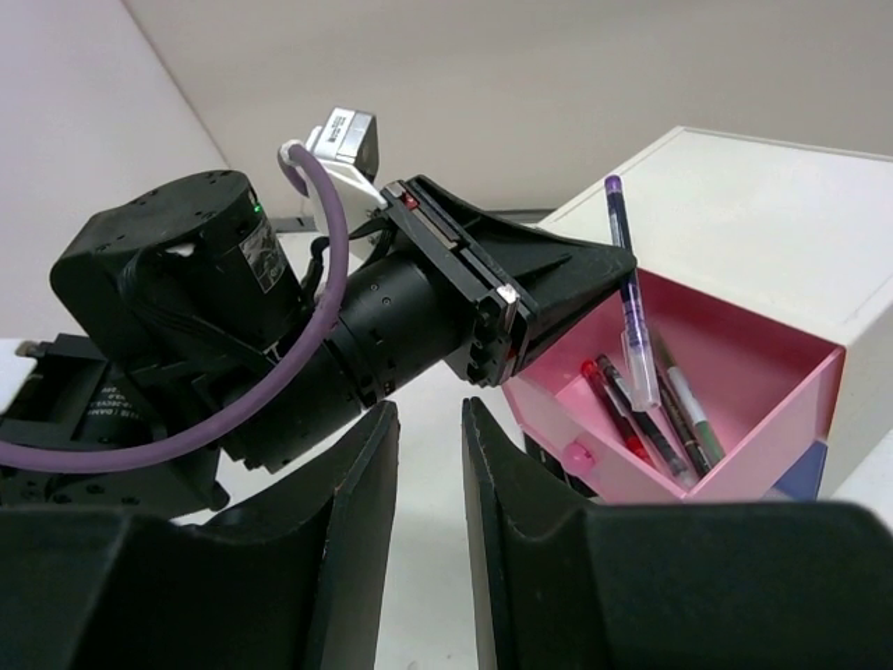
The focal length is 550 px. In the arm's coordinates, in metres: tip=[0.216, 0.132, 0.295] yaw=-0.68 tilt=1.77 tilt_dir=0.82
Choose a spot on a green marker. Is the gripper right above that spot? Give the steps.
Green marker: pixel (687, 398)
Where the gripper would land: (536, 617)
Error right in the picture ≈ 0.103 m
Error up in the picture ≈ 0.144 m
Picture right, in the arm's axes = (cos(yaw), sin(yaw)) = (cos(-0.68), sin(-0.68)) = (0.778, -0.629)
Picture up, in the arm's axes = (-sin(yaw), cos(yaw)) = (0.629, 0.778)
Move = error right * picture right + error up * picture up = 0.103 * (0.778, -0.629) + 0.144 * (0.629, 0.778) = (0.171, 0.047) m
Target = tip + move = (0.216, 0.132) + (0.171, 0.047) = (0.387, 0.179) m
Length of the move = sqrt(0.171^2 + 0.047^2) = 0.177 m
Lined up (within 0.02 m)? 0.177 >= 0.02, so no
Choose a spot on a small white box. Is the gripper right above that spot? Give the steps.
Small white box: pixel (776, 229)
Where the gripper would land: (536, 617)
Error right in the picture ≈ 0.182 m
Error up in the picture ≈ 0.203 m
Picture right, in the arm's axes = (cos(yaw), sin(yaw)) = (cos(-0.68), sin(-0.68)) = (0.778, -0.629)
Picture up, in the arm's axes = (-sin(yaw), cos(yaw)) = (0.629, 0.778)
Move = error right * picture right + error up * picture up = 0.182 * (0.778, -0.629) + 0.203 * (0.629, 0.778) = (0.269, 0.043) m
Target = tip + move = (0.216, 0.132) + (0.269, 0.043) = (0.485, 0.175) m
Length of the move = sqrt(0.269^2 + 0.043^2) = 0.272 m
Lined up (within 0.02 m)? 0.272 >= 0.02, so no
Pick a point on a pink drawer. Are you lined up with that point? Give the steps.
Pink drawer: pixel (763, 377)
Where the gripper would land: (536, 617)
Error right in the picture ≈ 0.147 m
Error up in the picture ≈ 0.139 m
Picture right, in the arm's axes = (cos(yaw), sin(yaw)) = (cos(-0.68), sin(-0.68)) = (0.778, -0.629)
Picture up, in the arm's axes = (-sin(yaw), cos(yaw)) = (0.629, 0.778)
Move = error right * picture right + error up * picture up = 0.147 * (0.778, -0.629) + 0.139 * (0.629, 0.778) = (0.202, 0.016) m
Target = tip + move = (0.216, 0.132) + (0.202, 0.016) = (0.418, 0.148) m
Length of the move = sqrt(0.202^2 + 0.016^2) = 0.203 m
Lined up (within 0.02 m)? 0.203 >= 0.02, so no
